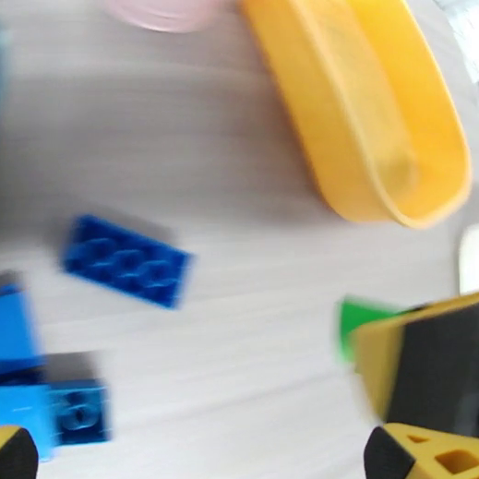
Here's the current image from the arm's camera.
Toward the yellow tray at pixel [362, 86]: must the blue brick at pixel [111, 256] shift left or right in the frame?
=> right
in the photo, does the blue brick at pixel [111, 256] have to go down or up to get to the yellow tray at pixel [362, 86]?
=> up
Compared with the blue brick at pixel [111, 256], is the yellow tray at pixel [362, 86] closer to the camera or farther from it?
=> farther
